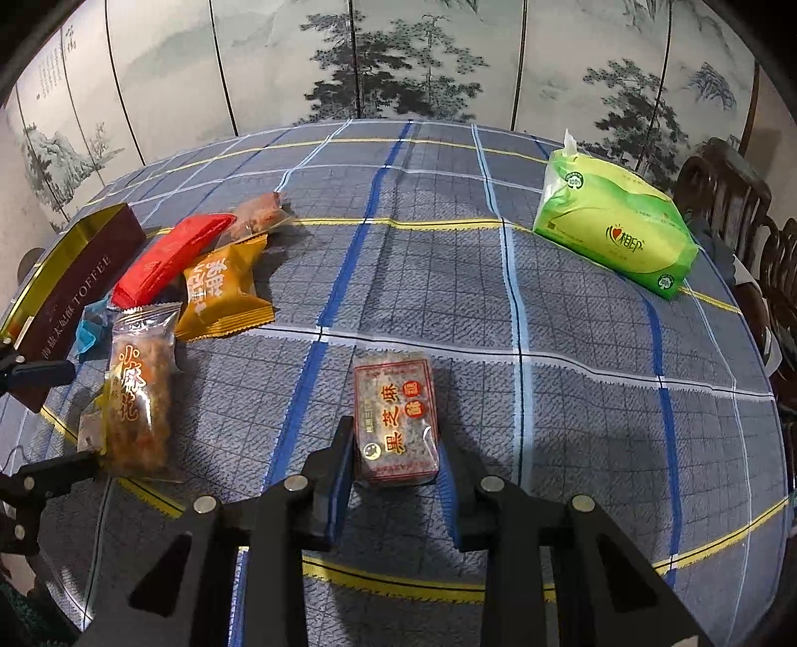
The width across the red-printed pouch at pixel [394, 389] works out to 3 cm.
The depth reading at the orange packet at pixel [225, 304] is 15 cm.
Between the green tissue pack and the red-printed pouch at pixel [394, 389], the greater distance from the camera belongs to the green tissue pack.
